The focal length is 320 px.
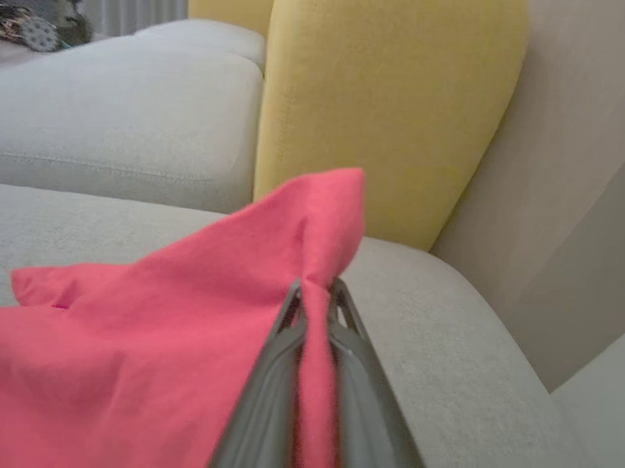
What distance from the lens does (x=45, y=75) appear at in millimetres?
622

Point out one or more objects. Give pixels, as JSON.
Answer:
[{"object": "garment", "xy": [158, 338]}]

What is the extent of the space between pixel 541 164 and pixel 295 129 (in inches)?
11.42

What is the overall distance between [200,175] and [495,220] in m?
0.433

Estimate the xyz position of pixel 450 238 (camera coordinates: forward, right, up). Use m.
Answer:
(0.497, 0.215, -0.008)

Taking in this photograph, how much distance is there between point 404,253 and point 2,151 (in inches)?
22.14

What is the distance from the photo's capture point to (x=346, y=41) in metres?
0.364

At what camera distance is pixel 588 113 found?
1.045 ft

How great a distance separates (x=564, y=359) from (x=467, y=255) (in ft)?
0.709

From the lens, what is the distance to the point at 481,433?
205 mm

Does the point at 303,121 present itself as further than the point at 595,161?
Yes

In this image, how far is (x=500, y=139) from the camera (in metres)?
0.432

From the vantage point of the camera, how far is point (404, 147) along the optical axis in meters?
0.429

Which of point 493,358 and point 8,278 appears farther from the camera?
point 493,358

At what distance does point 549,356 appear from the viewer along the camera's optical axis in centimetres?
44.4

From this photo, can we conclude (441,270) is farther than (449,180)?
No

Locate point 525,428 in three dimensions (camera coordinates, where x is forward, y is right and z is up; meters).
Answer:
(0.219, 0.156, -0.142)

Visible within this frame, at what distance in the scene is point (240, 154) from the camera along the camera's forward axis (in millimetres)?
616
